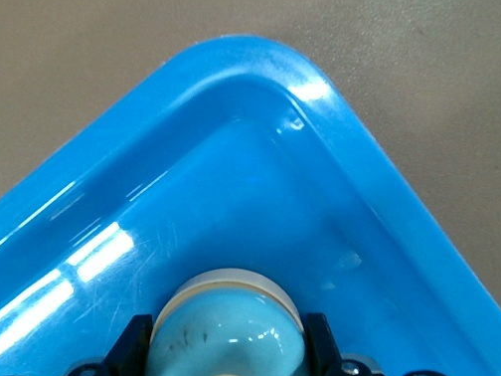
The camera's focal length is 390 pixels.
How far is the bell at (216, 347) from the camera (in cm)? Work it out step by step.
True size ≈ 5.3 cm
Endpoints: (149, 347), (305, 347)
Size in the image = 305 - 149 = 156 px
Depth = focal length * true size / size in the image = 390 * 5.3 / 156 = 13.2 cm
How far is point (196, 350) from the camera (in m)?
0.121
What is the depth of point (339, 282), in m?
0.156
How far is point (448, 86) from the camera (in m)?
0.151
